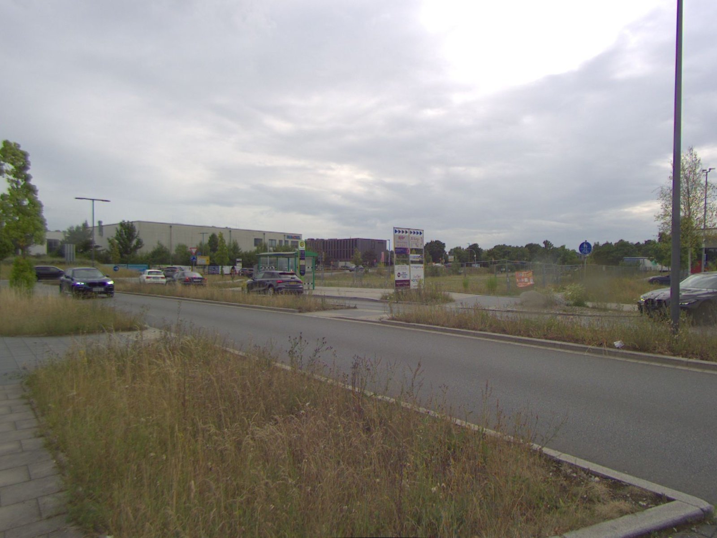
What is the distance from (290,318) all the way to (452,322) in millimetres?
4734

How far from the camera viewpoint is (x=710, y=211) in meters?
18.8

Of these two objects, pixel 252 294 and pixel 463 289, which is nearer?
pixel 252 294

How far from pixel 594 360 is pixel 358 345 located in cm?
409

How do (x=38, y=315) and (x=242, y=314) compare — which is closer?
(x=38, y=315)

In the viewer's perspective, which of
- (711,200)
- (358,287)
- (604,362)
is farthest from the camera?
(358,287)

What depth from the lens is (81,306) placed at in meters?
12.6

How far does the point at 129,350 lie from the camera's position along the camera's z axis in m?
7.03

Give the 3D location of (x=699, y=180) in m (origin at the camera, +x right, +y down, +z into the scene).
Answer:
(15.53, -3.86, 19.27)

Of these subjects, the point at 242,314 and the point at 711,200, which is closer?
the point at 242,314

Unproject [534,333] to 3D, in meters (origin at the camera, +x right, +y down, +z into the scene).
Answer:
(3.60, 1.26, 8.82)

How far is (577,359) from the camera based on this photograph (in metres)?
6.94

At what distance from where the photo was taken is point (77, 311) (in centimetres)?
1235

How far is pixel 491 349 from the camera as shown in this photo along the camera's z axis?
26.4ft

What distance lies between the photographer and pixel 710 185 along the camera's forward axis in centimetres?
1903

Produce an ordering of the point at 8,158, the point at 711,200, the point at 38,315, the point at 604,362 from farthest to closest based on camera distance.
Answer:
the point at 711,200 > the point at 8,158 > the point at 38,315 > the point at 604,362

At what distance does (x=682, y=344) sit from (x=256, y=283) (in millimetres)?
16545

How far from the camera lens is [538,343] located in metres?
8.27

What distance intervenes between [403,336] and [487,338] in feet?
5.79

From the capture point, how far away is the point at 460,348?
8083 mm

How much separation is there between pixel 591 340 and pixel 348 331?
16.5 feet

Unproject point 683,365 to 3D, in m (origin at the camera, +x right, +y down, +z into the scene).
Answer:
(4.93, 1.40, 6.42)

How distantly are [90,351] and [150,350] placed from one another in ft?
2.69
